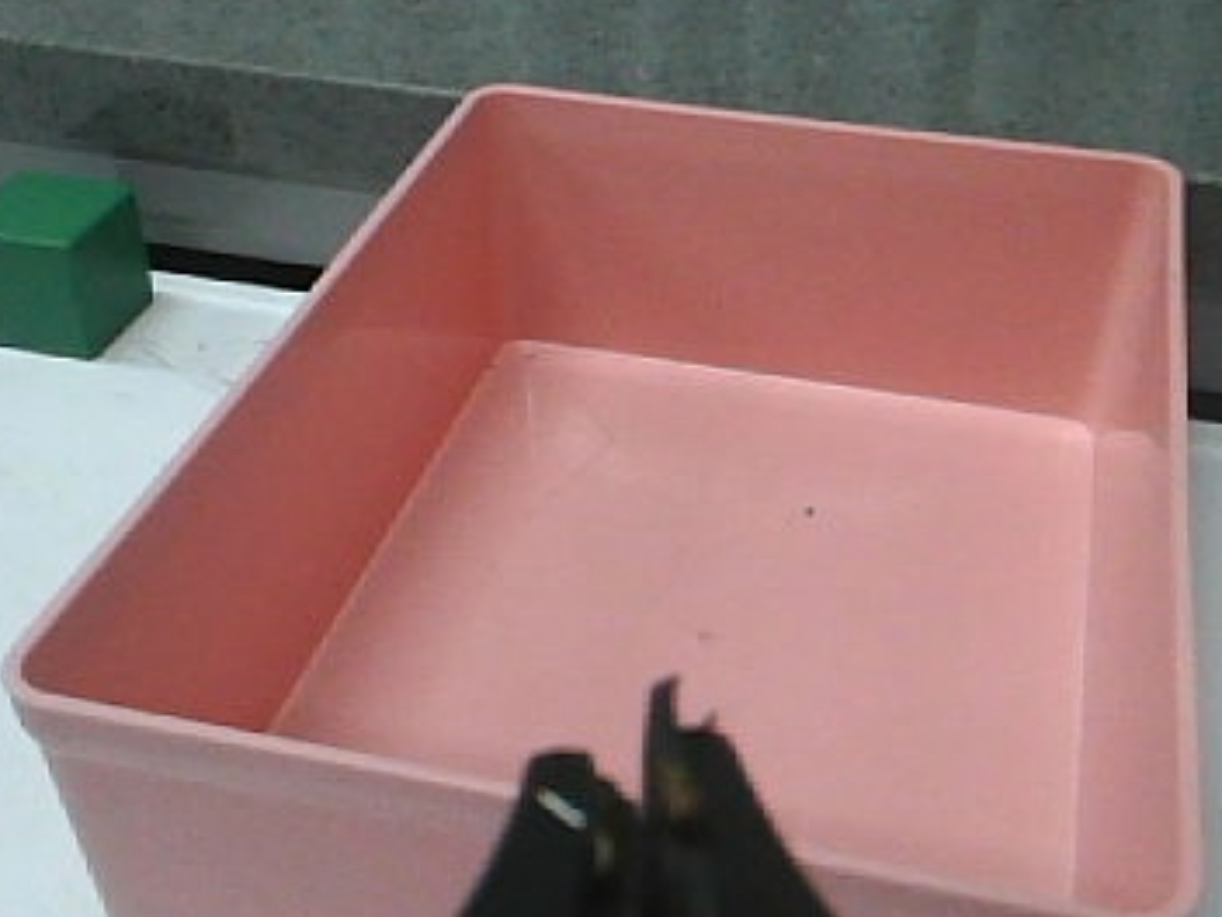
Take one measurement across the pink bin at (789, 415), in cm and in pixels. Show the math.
True span ~ 23.7 cm
Edge pixels: (143, 501), (1189, 667)
Apparent span = sqrt((1189 - 143)**2 + (667 - 501)**2) = 1059 px
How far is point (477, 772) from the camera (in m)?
0.465
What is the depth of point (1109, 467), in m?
0.540
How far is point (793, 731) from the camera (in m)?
0.479
